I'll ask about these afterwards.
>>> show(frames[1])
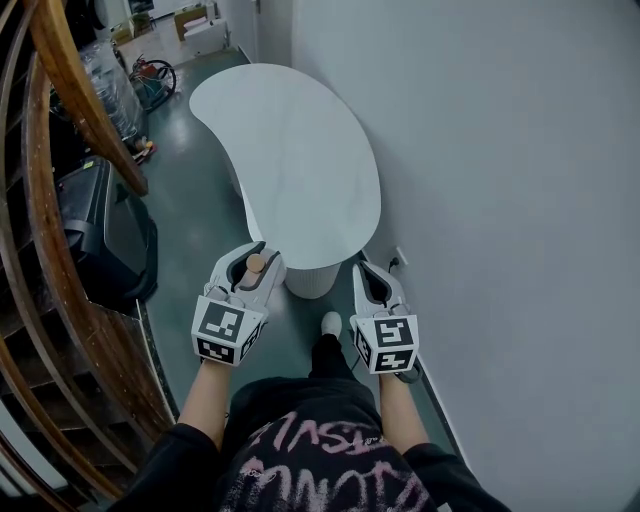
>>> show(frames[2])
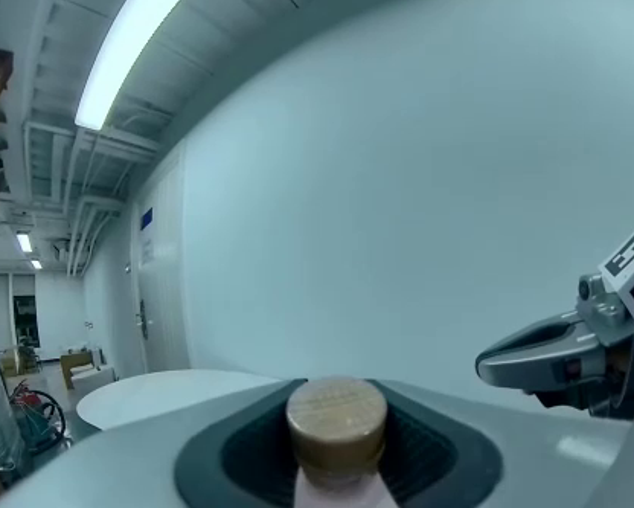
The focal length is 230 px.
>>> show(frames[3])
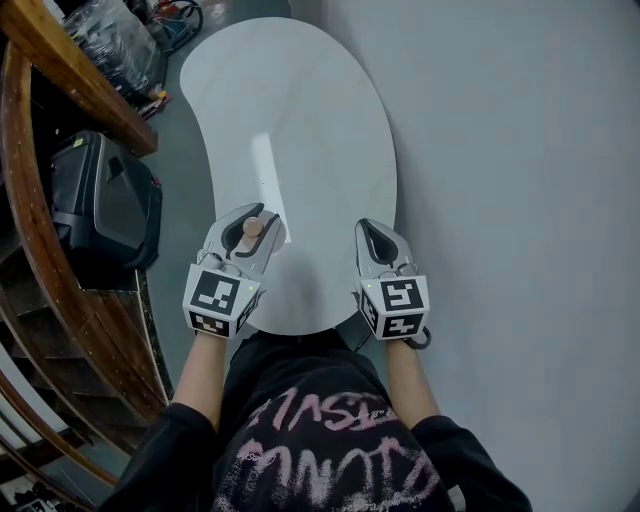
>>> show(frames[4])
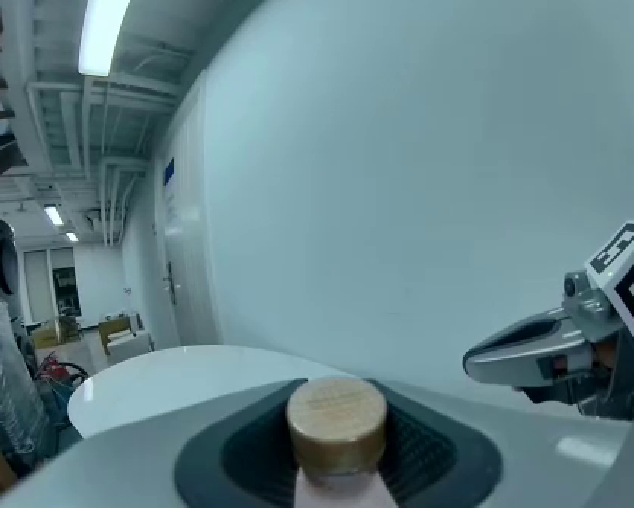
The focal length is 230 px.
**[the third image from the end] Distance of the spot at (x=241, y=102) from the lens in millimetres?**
1006

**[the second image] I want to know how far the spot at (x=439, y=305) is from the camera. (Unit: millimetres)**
522

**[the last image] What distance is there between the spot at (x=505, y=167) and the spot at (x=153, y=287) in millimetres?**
2637

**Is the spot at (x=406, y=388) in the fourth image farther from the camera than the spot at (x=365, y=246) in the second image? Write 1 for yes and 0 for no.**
0

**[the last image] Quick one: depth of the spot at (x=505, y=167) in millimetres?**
295

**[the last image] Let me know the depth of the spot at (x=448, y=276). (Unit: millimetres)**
372

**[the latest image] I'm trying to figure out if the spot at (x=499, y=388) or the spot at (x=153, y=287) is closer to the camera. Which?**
spot at (x=499, y=388)

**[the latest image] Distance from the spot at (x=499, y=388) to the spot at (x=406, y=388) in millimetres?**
191

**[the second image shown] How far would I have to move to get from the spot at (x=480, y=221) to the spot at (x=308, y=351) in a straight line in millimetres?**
635

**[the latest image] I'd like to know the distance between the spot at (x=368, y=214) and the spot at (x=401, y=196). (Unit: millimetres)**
81

